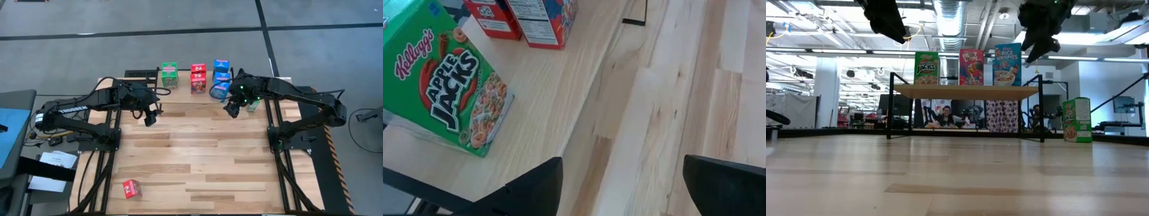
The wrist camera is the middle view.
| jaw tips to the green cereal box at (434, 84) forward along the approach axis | 58 mm. |
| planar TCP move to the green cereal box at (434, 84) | Left 121 mm, up 28 mm. |
